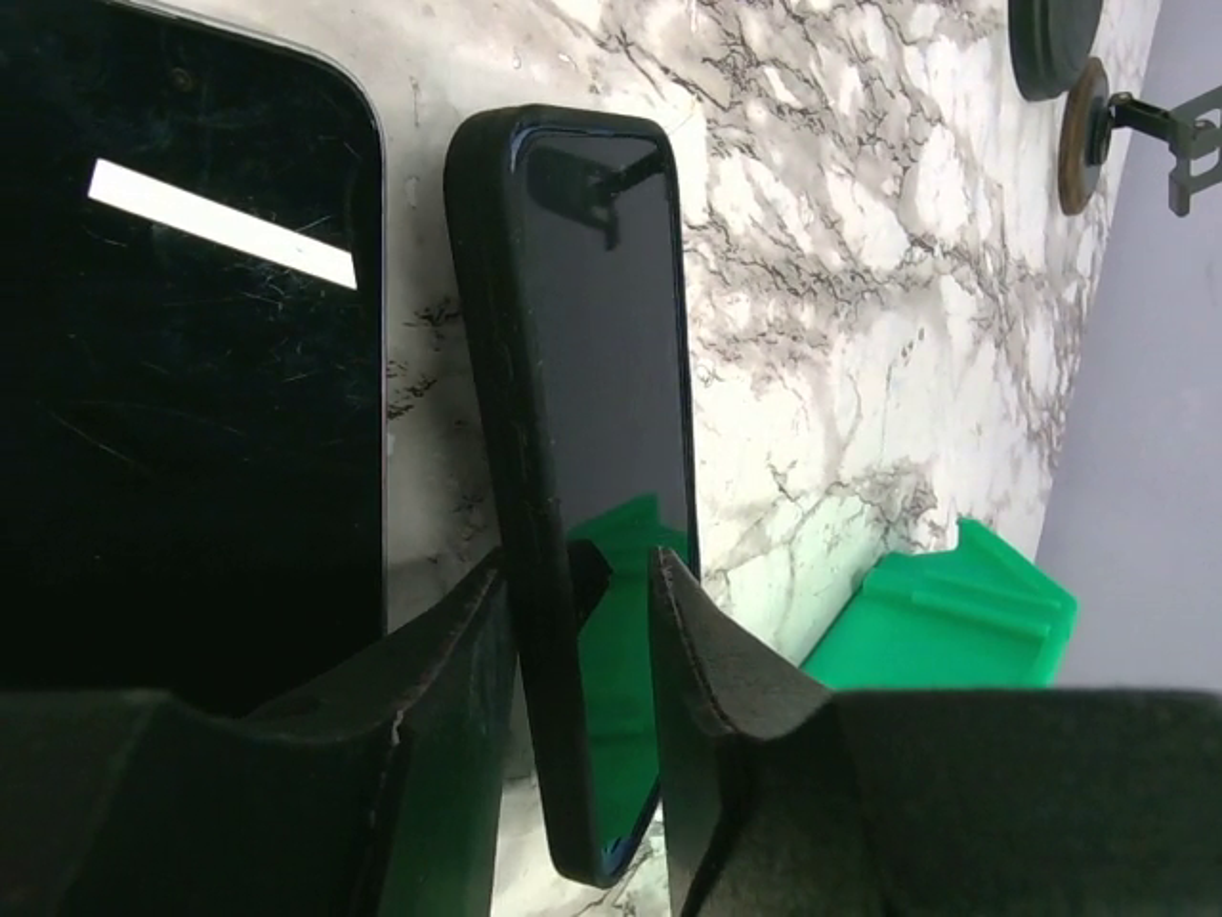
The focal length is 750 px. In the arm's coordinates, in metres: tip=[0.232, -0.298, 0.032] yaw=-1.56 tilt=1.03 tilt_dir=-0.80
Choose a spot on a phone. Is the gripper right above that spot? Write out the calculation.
Phone: at (562, 195)
Going straight down, the gripper lands at: (583, 562)
Offset right in the picture ≈ -0.008 m
Offset up in the picture ≈ 0.068 m
Picture right, in the arm's axes = (cos(yaw), sin(yaw)) = (cos(-1.56), sin(-1.56)) = (0.011, -1.000)
Picture up, in the arm's axes = (-sin(yaw), cos(yaw)) = (1.000, 0.011)
Move = offset right * picture right + offset up * picture up = -0.008 * (0.011, -1.000) + 0.068 * (1.000, 0.011) = (0.068, 0.009) m
Target = tip + move = (0.232, -0.298) + (0.068, 0.009) = (0.300, -0.289) m
Distance to move = sqrt(0.068^2 + 0.009^2) = 0.069 m
Lined up (within 0.02 m)? 0.069 >= 0.02, so no
